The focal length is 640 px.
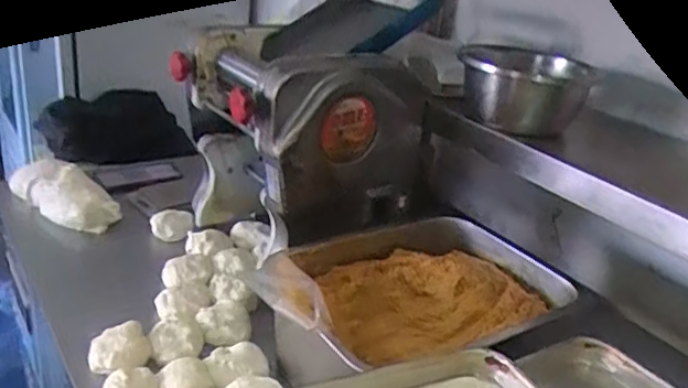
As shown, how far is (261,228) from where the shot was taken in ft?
3.682

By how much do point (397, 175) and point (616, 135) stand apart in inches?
13.38

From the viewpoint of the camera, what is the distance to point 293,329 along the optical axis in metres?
0.861

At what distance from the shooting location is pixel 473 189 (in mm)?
1325

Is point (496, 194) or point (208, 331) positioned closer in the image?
point (208, 331)

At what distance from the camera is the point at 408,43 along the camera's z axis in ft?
3.919

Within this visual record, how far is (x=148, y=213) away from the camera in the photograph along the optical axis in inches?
45.19

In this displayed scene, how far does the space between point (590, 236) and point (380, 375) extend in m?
0.691

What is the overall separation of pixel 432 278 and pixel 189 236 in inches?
18.15

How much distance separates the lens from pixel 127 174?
1432 millimetres

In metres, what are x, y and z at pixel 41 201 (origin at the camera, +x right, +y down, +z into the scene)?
(-0.537, 0.013, 1.139)

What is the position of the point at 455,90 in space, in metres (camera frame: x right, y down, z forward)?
(0.192, -0.176, 1.098)

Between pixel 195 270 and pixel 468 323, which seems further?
pixel 195 270

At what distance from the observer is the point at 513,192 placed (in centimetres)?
125.6

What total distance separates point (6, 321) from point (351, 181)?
0.990 metres

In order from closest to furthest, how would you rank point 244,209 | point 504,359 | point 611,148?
1. point 504,359
2. point 611,148
3. point 244,209

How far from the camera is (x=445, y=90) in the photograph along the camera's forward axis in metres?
1.100

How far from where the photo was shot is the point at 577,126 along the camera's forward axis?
38.89 inches

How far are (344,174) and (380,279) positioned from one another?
168 mm

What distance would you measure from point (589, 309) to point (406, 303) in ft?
1.212

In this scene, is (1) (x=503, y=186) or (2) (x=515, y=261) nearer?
(2) (x=515, y=261)

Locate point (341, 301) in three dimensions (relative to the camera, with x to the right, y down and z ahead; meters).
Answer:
(-0.004, 0.138, 0.826)

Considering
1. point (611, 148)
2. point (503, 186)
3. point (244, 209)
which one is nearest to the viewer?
point (611, 148)
